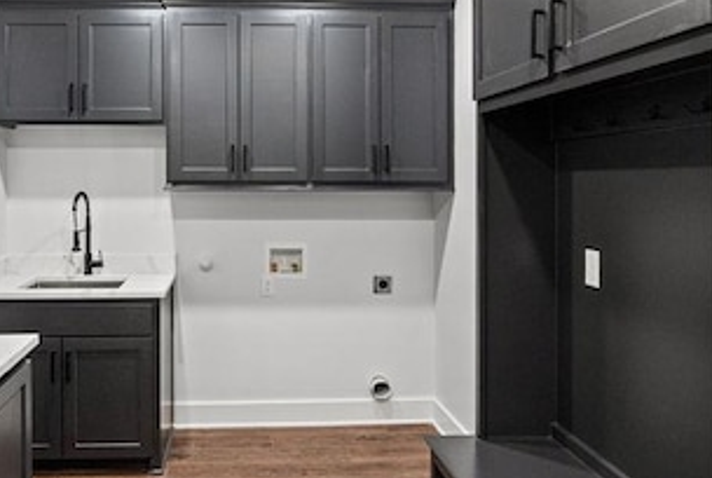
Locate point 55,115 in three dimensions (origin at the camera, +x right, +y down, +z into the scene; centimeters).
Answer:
(-158, -65, 425)

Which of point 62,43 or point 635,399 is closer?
point 635,399

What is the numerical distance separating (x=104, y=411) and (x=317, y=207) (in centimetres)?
172

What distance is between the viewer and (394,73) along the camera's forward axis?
15.0ft

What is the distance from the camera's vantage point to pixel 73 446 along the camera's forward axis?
3.87 m

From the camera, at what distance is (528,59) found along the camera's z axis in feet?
8.10

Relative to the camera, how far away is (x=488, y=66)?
9.28 feet

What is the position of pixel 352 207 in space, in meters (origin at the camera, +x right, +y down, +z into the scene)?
(-0.03, -0.18, 4.93)

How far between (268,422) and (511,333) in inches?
87.8

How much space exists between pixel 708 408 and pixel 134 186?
131 inches

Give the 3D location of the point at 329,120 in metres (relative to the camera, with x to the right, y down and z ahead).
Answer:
(-0.16, -0.63, 4.52)

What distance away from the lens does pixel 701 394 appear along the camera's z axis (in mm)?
2236

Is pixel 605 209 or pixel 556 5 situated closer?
pixel 556 5

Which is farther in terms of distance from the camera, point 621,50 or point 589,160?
point 589,160

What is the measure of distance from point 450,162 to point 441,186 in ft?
0.44

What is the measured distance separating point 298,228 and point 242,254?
0.36 meters

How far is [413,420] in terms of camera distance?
5.00m

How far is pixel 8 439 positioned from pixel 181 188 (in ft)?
7.41

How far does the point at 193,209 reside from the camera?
475cm

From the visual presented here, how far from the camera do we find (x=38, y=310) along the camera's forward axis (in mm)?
3809

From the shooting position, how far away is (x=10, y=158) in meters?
4.52

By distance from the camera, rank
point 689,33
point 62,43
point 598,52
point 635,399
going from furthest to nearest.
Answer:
point 62,43 → point 635,399 → point 598,52 → point 689,33

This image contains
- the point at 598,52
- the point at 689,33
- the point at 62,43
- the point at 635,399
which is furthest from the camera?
the point at 62,43
